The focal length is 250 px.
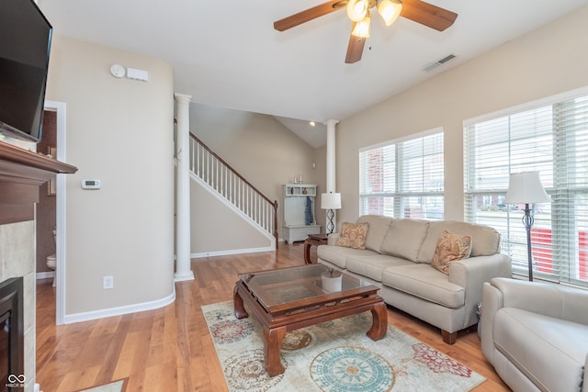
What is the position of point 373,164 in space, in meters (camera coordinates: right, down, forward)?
(1.40, -0.55, 4.44)

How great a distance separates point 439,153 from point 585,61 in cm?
144

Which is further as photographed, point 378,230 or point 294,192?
point 294,192

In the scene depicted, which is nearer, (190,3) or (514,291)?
(514,291)

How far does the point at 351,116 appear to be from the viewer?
487cm

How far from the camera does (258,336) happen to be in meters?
2.17

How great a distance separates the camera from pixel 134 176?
273 centimetres

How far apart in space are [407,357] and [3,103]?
8.85ft

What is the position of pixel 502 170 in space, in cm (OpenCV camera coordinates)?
(223, -28, 269)

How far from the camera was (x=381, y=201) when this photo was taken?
429 centimetres

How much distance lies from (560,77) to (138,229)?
4.37 meters

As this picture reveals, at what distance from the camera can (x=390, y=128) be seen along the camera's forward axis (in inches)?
158

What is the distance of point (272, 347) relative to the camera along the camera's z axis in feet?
5.42

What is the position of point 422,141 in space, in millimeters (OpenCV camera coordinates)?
(1811, -766, 3549)

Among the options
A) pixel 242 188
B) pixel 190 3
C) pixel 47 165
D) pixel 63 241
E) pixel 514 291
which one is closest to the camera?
pixel 47 165

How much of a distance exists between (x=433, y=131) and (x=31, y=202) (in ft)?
12.9

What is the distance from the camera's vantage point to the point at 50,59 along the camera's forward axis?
8.03 feet

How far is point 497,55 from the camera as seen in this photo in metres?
2.66

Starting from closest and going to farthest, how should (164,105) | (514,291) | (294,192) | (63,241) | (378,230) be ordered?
(514,291) → (63,241) → (164,105) → (378,230) → (294,192)

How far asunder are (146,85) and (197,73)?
672 mm

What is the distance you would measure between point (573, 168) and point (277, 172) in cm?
559

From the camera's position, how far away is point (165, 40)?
8.38 ft

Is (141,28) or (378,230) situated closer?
(141,28)
